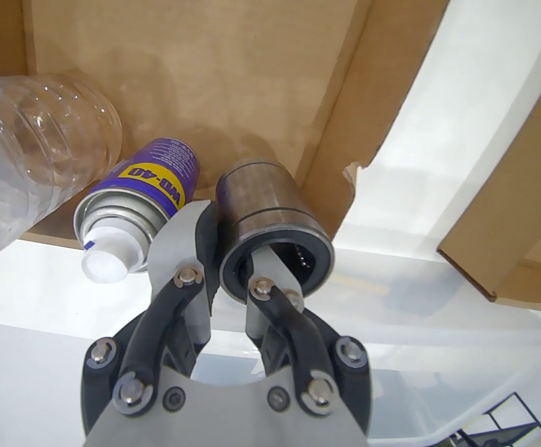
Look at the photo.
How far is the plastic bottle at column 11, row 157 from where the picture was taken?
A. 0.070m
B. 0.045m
A
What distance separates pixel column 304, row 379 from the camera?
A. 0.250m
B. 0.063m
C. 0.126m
B
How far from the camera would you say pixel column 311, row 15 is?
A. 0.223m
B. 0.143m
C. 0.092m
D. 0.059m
B
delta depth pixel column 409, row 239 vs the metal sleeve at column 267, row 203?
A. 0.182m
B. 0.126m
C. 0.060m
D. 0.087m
B
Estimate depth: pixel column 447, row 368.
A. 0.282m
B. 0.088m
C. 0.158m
A
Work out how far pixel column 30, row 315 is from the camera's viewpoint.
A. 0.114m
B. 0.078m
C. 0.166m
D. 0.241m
D
